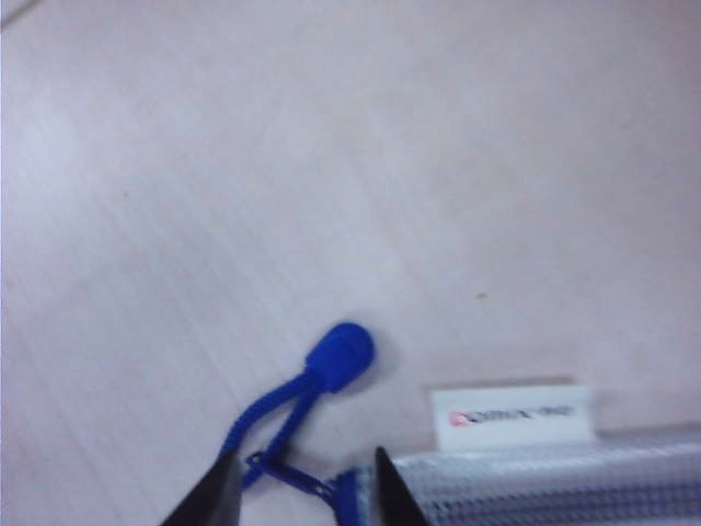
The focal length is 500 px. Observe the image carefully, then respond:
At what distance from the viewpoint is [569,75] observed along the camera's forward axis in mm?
137

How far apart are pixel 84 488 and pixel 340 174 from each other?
12.5cm

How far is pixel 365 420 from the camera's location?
0.461ft

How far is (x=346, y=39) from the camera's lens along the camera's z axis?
148 mm

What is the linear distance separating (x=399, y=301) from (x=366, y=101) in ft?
0.195

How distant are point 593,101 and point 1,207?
7.35 inches

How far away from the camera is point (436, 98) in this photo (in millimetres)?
143

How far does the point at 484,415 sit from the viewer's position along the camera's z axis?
134 mm

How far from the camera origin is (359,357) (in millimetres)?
139

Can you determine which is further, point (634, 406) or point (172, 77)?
point (172, 77)

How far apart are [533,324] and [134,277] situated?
120 millimetres

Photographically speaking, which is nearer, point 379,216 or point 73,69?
point 379,216

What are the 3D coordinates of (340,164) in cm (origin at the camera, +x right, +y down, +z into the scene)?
(-0.5, -2.8, 14.6)

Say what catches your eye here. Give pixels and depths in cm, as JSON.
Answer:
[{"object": "white label", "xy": [514, 414], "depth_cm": 13.3}]

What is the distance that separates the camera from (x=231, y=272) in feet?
0.494

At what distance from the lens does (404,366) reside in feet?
0.458

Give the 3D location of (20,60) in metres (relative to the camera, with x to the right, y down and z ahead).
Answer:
(-0.114, -0.068, 0.169)
